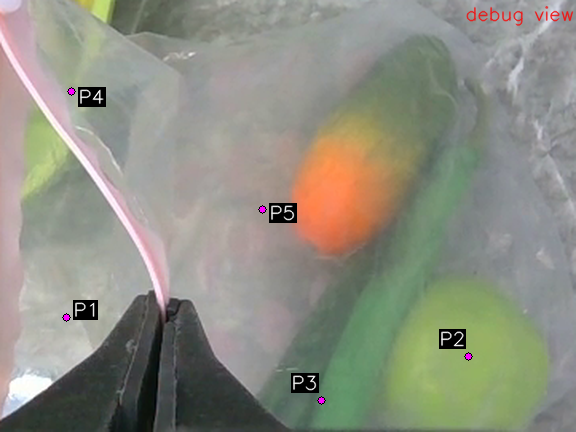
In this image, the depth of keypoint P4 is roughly 6 inches.
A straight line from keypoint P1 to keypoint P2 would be 8 inches long.
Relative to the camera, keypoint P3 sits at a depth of 14 inches.
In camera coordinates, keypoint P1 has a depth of 15 inches.
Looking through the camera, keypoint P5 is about 15 inches away.
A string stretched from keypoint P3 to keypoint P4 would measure 10 inches.
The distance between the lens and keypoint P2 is 15 inches.
